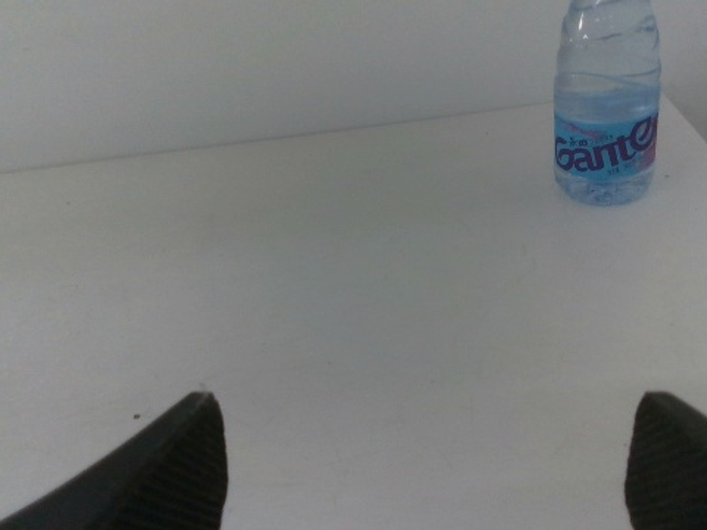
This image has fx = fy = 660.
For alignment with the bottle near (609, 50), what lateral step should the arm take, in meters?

0.124 meters right.

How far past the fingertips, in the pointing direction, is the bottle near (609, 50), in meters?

Roughly 0.324 meters.

